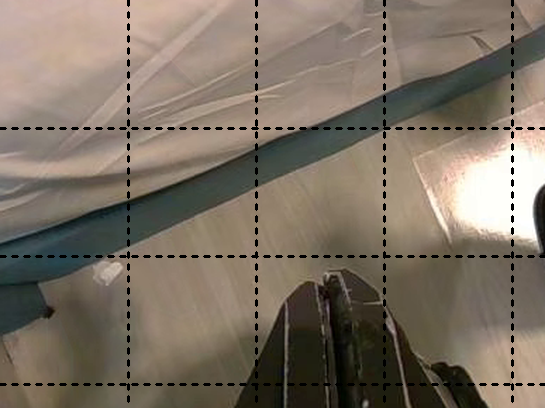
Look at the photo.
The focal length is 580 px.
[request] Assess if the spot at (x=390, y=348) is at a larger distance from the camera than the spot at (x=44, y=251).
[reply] nope
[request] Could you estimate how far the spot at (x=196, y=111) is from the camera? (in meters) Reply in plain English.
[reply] The spot at (x=196, y=111) sits about 0.350 meters away.
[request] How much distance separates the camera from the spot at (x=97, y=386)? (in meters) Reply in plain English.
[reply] About 0.732 meters.
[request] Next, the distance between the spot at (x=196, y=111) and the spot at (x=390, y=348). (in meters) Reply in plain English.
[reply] It's about 0.288 meters.
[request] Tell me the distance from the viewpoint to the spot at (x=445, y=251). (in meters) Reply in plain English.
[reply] The spot at (x=445, y=251) sits about 0.649 meters away.
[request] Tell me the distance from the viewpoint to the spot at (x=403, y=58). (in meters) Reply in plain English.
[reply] The spot at (x=403, y=58) sits about 0.383 meters away.
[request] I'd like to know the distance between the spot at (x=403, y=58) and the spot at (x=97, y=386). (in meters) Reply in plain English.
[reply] Approximately 0.573 meters.
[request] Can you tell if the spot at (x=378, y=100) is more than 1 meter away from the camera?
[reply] nope
